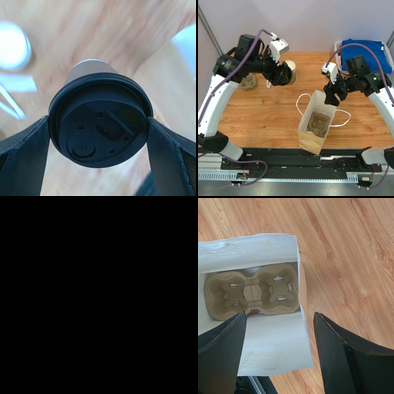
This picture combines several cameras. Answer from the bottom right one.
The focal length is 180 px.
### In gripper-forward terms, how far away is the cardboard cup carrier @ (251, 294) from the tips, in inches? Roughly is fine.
around 7 in

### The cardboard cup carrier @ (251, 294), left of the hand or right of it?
left

